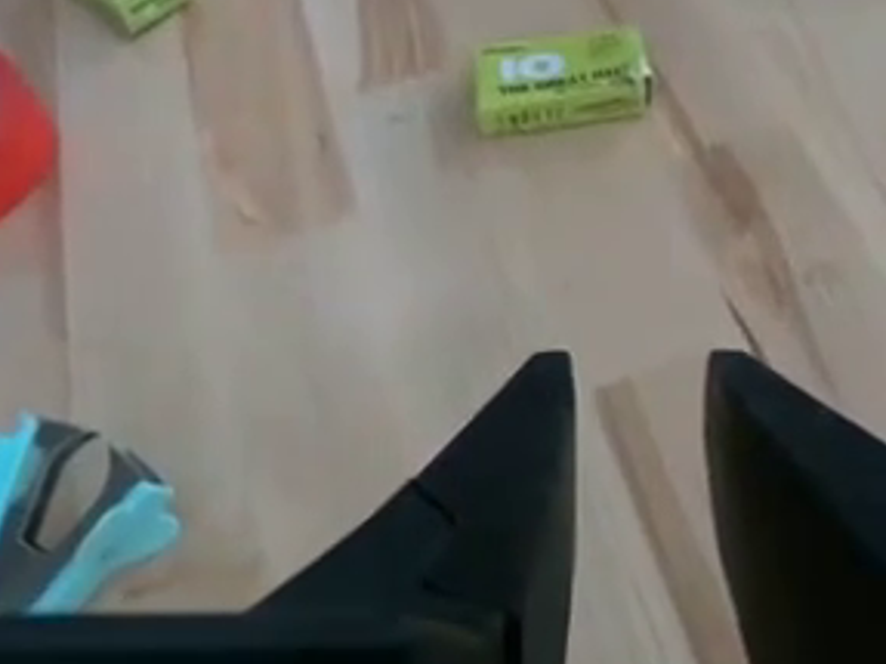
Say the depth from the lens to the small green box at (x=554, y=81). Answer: 30.5 cm
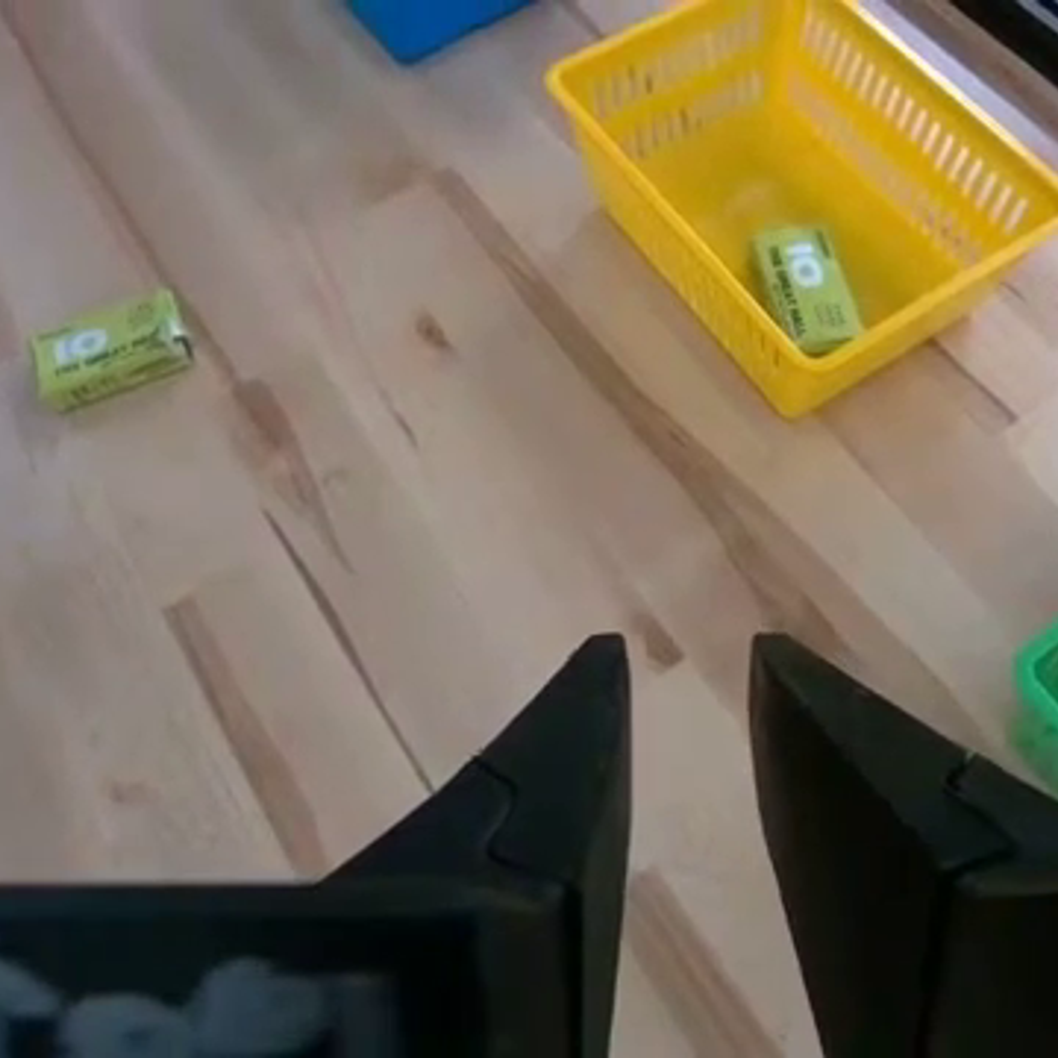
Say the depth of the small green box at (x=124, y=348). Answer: 33.9 cm
